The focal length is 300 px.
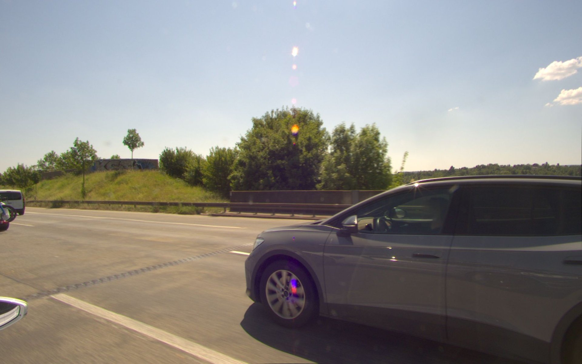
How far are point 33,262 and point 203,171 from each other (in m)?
30.7

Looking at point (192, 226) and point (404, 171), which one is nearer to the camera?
point (192, 226)

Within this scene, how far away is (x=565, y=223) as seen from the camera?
7.16 feet

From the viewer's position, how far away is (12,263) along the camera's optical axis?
242 inches

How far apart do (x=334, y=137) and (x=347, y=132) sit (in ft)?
4.50

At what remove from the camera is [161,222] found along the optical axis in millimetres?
14588

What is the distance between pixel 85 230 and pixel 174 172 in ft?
110

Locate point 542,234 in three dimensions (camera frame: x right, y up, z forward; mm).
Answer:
(1834, -332, 2177)

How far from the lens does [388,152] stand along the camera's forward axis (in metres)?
21.1

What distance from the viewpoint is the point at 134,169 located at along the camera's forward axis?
43223 millimetres

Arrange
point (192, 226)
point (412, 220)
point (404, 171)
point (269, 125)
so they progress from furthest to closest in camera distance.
point (269, 125)
point (404, 171)
point (192, 226)
point (412, 220)

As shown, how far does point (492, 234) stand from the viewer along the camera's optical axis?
2.63 metres

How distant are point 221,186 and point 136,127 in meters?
21.9

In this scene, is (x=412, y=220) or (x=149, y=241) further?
(x=149, y=241)

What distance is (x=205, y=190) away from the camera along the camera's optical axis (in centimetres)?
3395

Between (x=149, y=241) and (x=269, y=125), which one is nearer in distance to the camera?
(x=149, y=241)

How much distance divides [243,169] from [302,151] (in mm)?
4813

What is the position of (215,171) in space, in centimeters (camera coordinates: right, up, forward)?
(-763, 159, 3005)

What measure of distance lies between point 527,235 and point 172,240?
871cm

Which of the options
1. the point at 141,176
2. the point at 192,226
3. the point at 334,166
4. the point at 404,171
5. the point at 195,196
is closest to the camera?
the point at 192,226

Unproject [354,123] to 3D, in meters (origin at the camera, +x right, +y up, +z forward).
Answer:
(4.59, 4.46, 21.56)

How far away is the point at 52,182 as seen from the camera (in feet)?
168

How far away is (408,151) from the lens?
21.0 metres
